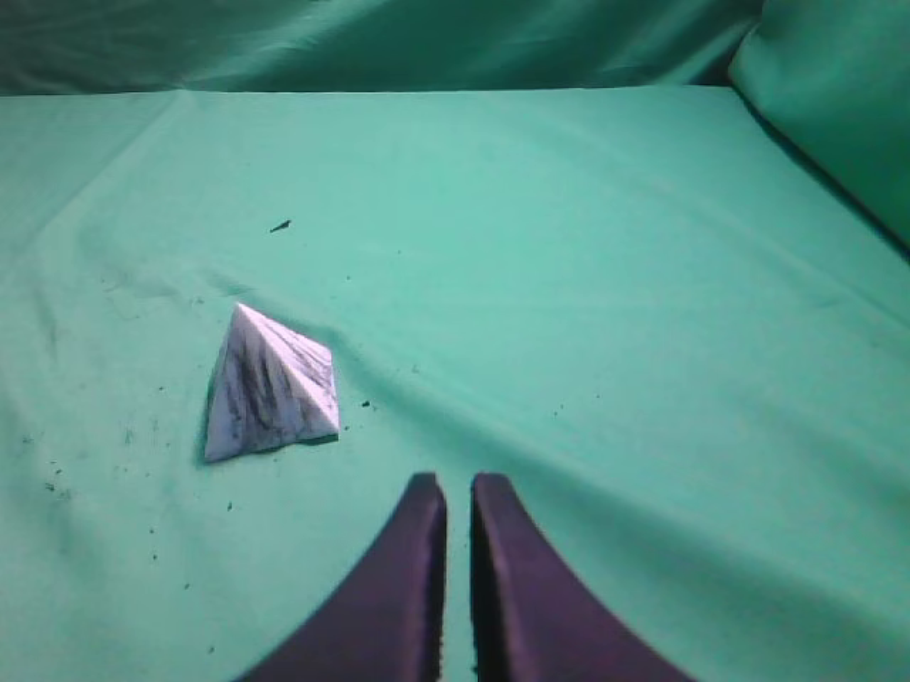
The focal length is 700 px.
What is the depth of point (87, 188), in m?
0.532
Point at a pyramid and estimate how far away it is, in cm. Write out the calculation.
Position in the image: (273, 391)
Edge pixels: (213, 381), (335, 393)
Apparent span = √((335 - 213)² + (393 - 381)²) = 123 px
True span ≈ 5.5 cm
Distance from the camera = focal length × true span / apparent span = 700 × 5.5 / 123 = 31.3 cm
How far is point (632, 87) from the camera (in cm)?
69.7
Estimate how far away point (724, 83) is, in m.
0.698
